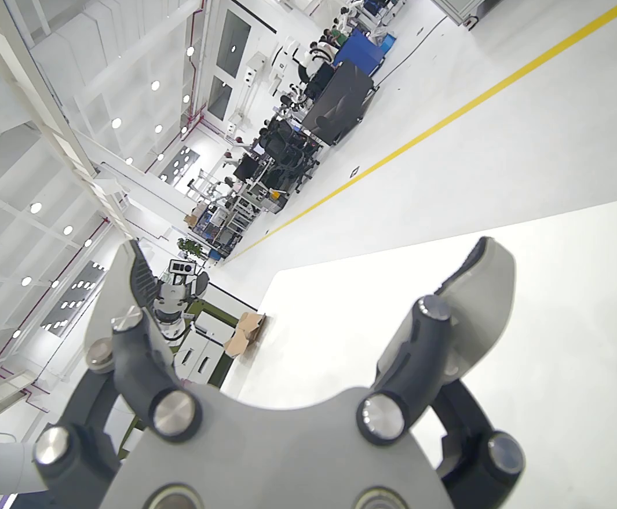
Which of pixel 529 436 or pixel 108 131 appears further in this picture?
pixel 108 131

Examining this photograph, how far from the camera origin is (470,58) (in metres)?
2.007

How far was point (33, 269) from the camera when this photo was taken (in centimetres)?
535.4

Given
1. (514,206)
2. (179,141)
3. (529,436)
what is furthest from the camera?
(179,141)

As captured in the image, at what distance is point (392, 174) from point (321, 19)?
5.058 meters

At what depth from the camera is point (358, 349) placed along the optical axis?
17.71 inches

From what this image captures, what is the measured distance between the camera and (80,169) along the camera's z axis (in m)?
4.681

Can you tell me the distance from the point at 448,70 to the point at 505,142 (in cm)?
142.9

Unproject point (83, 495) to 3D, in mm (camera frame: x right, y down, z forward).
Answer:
(-46, 50, 54)

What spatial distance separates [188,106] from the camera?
6.262m

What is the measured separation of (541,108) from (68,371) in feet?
25.770

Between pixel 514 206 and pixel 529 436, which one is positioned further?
pixel 514 206

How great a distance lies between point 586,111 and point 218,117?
695.7 cm

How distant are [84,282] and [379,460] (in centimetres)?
819.5

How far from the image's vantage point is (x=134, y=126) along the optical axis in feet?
18.373

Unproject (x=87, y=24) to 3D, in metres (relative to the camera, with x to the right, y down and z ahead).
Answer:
(-2.893, -2.981, 2.923)

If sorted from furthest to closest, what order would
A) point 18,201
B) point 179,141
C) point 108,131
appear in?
point 179,141, point 108,131, point 18,201

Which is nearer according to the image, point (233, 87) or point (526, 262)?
point (526, 262)

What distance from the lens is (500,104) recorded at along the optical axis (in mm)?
1453

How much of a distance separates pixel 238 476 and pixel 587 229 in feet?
1.123

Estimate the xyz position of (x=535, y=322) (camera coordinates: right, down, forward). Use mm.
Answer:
(205, 61, 256)

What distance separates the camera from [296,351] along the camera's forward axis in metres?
0.609

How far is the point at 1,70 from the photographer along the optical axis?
2.756m
